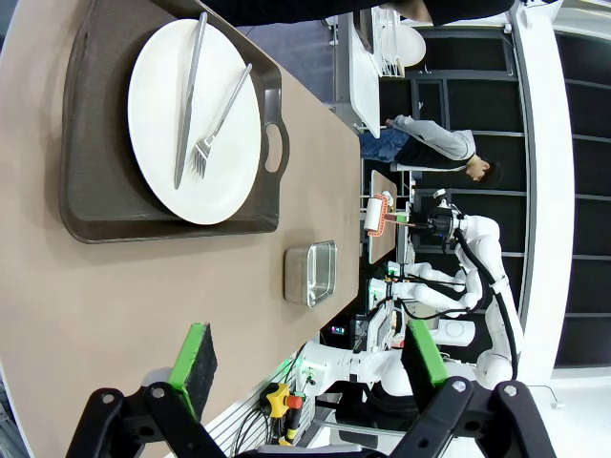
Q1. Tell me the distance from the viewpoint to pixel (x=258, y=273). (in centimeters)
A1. 57.5

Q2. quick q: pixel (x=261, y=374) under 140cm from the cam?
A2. Yes

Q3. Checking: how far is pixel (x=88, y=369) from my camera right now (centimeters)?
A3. 26.7

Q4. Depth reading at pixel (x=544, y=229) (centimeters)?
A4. 377.4

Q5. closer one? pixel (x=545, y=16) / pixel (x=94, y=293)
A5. pixel (x=94, y=293)

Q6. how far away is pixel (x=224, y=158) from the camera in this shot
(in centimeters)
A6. 45.1

